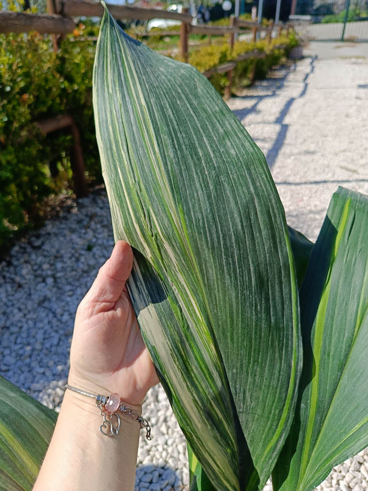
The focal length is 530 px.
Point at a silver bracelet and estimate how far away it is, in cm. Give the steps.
Pixel: (111, 413)
Edge pixels: (66, 383), (150, 438)
Size in the image = √((150 - 66)² + (438 - 383)²) = 100 px
Actual size ≈ 7.2 cm
Depth = focal length × actual size / size in the image = 530 × 7.2 / 100 = 38.2 cm
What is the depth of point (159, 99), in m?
0.302
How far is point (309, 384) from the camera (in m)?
0.318
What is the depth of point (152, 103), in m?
0.301
